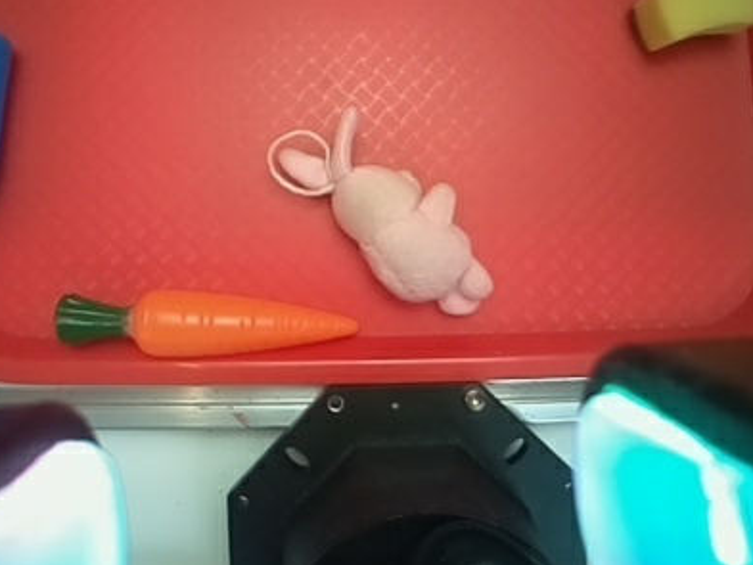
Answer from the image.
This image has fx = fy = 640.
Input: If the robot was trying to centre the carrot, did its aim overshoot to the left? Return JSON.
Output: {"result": "no"}
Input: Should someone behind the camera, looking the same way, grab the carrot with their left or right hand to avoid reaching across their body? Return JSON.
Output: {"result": "left"}
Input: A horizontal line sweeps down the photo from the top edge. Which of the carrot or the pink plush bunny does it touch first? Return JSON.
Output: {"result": "the pink plush bunny"}
